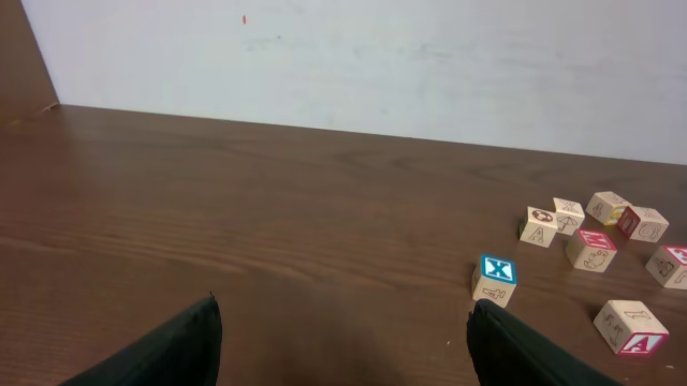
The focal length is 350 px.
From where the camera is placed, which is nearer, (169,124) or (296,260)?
(296,260)

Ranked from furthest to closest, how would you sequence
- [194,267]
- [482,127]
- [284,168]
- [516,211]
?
[482,127]
[284,168]
[516,211]
[194,267]

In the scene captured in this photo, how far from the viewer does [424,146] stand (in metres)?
0.585

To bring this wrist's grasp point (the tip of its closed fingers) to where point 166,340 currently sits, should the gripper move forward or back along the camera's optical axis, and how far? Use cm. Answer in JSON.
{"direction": "back", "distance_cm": 2.5}

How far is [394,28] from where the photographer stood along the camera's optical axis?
1.702ft

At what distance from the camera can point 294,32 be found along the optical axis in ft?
1.761

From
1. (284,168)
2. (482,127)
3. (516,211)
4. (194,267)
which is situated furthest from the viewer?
(482,127)

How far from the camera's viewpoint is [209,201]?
414 mm

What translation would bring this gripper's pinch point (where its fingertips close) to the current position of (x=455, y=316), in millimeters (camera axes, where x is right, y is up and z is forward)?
(95, -71, 201)

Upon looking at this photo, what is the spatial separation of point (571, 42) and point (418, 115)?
24.1 cm

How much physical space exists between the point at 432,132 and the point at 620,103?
0.293 meters

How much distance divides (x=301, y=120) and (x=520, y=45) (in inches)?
14.31

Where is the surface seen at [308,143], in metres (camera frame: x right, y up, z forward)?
(-0.060, 0.082, 0.564)

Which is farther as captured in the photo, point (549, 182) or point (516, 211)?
point (549, 182)

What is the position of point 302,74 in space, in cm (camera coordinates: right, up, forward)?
(-7.1, 19.6, 57.0)

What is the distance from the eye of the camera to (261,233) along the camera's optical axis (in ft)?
1.216

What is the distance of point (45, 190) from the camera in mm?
410

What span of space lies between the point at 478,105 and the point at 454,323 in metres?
0.394

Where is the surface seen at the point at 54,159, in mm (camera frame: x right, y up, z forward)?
(-398, 48, 470)

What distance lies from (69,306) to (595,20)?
0.699 m

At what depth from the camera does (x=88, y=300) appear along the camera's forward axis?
11.17 inches

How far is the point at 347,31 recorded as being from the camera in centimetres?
52.7

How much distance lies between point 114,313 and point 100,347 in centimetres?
3.0

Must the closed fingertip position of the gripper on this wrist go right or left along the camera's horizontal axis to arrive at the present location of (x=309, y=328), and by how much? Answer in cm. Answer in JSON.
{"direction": "left", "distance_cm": 2.8}

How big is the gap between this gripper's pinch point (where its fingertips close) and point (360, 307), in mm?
213

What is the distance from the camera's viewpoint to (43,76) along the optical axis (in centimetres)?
60.2
